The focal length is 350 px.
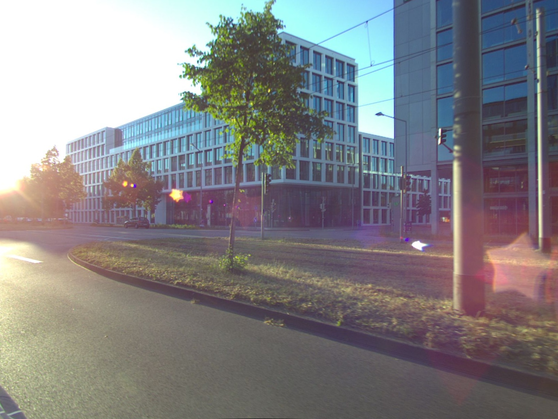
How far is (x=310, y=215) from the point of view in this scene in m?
60.2

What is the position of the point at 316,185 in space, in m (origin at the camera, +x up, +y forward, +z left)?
(3.66, 54.73, -5.79)

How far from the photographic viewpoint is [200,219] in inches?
1734

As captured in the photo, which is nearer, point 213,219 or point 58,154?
point 58,154

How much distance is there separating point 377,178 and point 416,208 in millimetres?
9493

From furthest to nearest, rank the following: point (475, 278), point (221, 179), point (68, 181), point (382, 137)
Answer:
point (382, 137)
point (221, 179)
point (68, 181)
point (475, 278)

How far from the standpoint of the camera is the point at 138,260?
8.82m

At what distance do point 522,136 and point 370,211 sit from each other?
3719 cm

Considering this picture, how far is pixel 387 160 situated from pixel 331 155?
20938 mm

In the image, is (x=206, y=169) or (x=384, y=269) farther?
(x=206, y=169)

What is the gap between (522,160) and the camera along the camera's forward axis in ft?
108

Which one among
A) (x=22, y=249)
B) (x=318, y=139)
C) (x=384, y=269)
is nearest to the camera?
(x=318, y=139)

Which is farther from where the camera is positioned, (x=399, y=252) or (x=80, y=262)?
(x=399, y=252)

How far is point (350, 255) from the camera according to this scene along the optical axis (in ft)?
37.7

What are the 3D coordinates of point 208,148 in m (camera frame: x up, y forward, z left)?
(10.55, 61.21, 12.48)

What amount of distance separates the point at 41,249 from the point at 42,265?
5.66m

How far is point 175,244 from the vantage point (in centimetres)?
1565

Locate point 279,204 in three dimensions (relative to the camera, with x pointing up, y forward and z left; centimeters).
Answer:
(84, 5607, -11)

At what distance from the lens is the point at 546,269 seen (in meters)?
8.70

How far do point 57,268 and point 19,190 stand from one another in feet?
200

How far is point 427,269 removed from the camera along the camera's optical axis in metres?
8.66

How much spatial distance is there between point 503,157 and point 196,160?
47719 millimetres

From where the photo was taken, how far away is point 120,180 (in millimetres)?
51453
